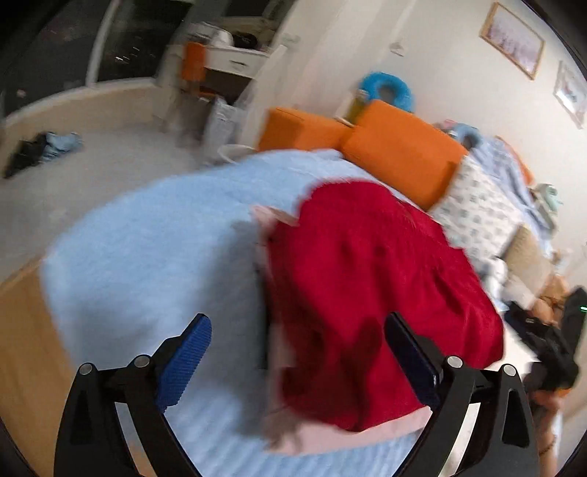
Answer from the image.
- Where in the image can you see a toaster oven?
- No toaster oven in this image
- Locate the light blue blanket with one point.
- (154, 235)
